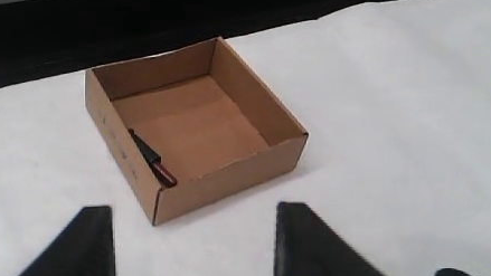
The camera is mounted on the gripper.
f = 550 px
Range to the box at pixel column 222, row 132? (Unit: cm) It's 52.9 cm away.
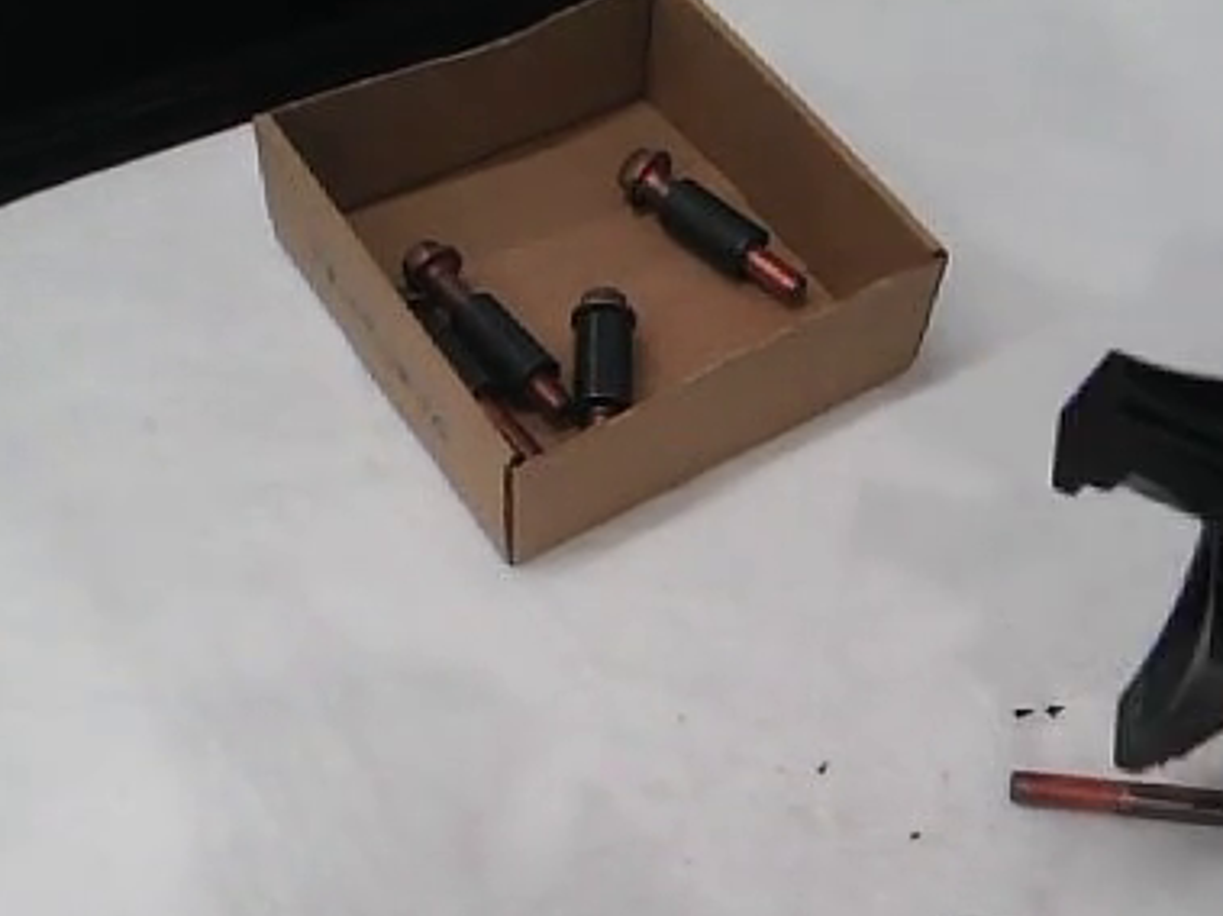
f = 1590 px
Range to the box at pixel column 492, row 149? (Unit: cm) It's 52.9 cm away.
